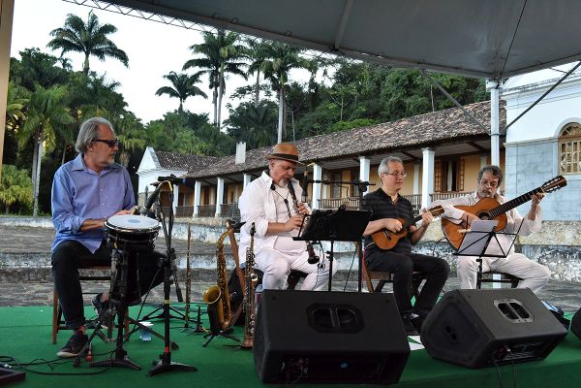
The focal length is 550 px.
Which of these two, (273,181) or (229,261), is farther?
(229,261)

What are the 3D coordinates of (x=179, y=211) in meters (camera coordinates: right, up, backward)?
(-8.83, -1.43, -44.16)

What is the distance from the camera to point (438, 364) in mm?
3570

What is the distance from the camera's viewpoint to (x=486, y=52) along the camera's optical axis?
22.7ft

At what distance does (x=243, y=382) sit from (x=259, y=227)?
5.50 feet

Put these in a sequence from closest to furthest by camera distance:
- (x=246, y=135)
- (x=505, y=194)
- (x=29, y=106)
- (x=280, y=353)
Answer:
(x=280, y=353) < (x=505, y=194) < (x=29, y=106) < (x=246, y=135)

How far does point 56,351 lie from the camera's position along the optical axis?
3791 mm

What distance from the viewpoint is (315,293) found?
3.23 metres

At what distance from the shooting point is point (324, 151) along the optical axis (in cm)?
2830

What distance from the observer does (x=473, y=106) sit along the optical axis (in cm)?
2316

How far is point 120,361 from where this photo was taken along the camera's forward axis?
3307 millimetres

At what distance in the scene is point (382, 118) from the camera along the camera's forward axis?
42.2 metres

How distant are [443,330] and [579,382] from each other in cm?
97

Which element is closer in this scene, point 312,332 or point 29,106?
point 312,332

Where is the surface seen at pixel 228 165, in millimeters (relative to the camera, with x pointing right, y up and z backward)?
(-4290, 1962, -38062)

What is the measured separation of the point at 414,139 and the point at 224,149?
37.9m

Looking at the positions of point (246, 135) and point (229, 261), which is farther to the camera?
point (246, 135)

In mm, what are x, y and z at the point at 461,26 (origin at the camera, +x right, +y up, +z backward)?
(1954, 1910, -6336)

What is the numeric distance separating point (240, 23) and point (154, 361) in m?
3.68

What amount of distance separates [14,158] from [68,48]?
523 inches

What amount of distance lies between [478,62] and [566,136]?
12.4 metres

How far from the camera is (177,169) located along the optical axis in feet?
153

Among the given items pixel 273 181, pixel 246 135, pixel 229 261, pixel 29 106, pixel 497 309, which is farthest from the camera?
pixel 246 135
